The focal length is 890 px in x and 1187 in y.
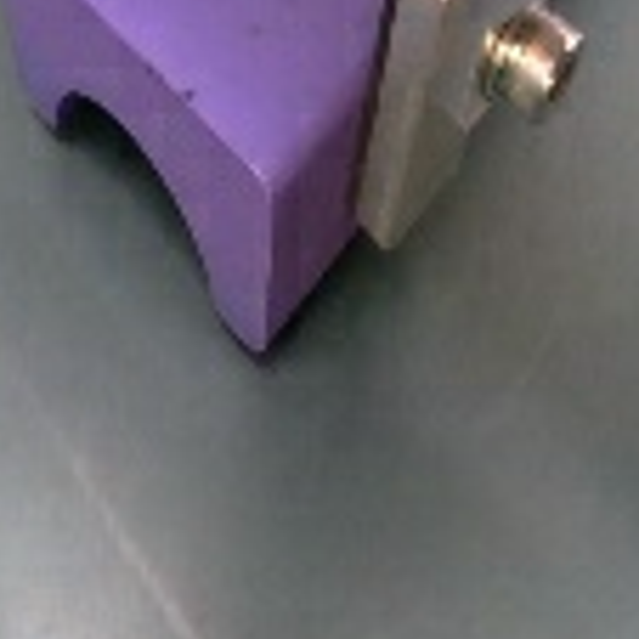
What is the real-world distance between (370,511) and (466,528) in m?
0.014

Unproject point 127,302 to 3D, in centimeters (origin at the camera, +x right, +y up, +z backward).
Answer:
(-3.2, 0.2, -14.6)

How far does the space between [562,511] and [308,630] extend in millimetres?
41

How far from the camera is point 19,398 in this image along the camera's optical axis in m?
0.137

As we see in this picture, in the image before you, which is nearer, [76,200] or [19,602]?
[19,602]

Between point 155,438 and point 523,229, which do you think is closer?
point 155,438

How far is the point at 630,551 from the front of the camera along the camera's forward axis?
0.140 meters

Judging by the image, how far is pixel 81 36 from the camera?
13.9 centimetres

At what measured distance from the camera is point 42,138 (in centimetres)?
15.5

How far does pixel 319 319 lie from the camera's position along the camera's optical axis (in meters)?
0.149

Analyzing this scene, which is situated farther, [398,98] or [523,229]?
[523,229]

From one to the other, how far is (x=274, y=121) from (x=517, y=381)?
5.2 cm

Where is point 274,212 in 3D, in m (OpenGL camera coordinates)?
(-0.007, 0.012, -0.127)

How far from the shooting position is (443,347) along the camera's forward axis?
149 mm

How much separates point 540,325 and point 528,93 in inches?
1.67

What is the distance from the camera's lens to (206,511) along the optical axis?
13.5 centimetres

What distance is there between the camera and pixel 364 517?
0.451 ft

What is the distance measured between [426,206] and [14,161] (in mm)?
74

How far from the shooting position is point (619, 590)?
0.138 m

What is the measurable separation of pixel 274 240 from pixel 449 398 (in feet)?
0.117

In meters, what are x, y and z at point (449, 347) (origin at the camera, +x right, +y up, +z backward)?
(0.021, -0.003, -0.149)
